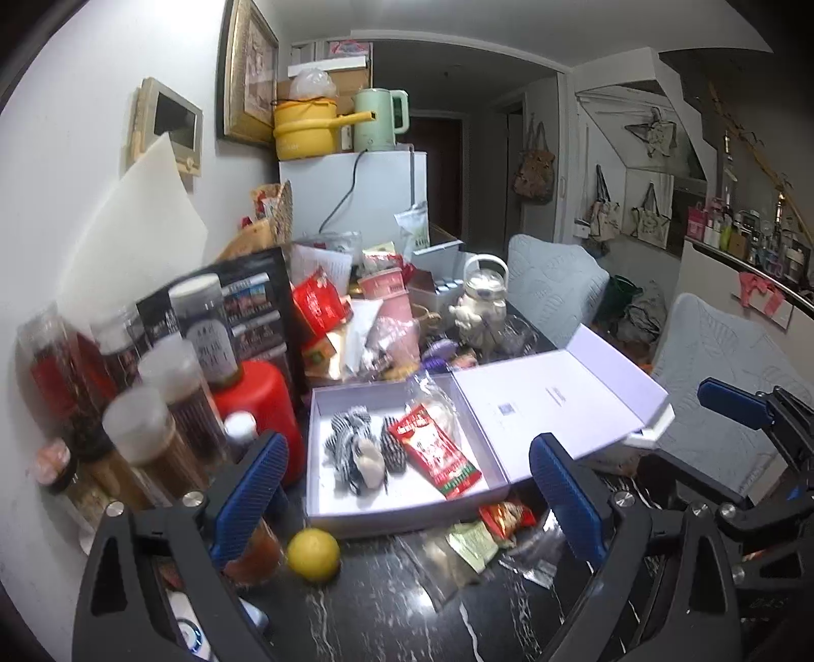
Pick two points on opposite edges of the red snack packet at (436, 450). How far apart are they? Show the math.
True size ≈ 6.0 cm
Opposite edges: (417, 467), (451, 438)
Apparent size = √((451 − 417)² + (467 − 438)²) = 45 px
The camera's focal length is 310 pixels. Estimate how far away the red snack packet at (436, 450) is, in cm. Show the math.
Distance from the camera = focal length × true size / apparent size = 310 × 6.0 / 45 = 41.3 cm
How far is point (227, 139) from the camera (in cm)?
59.8
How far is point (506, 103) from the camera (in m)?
2.17
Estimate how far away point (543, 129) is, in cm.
175.7
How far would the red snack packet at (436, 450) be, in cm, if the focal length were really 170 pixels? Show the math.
Distance from the camera = focal length × true size / apparent size = 170 × 6.0 / 45 = 22.7 cm
